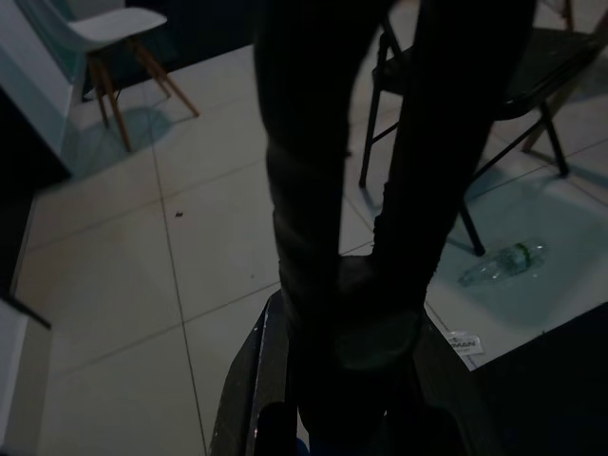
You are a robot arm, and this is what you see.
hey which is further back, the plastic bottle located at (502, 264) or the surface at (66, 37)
the surface at (66, 37)
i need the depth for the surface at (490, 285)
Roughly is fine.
0.86 m
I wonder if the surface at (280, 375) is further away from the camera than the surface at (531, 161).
no
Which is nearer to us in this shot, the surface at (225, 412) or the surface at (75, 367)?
the surface at (225, 412)
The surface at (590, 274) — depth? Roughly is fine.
0.83 m
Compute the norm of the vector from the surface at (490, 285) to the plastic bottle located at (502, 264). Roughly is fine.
0.06 m
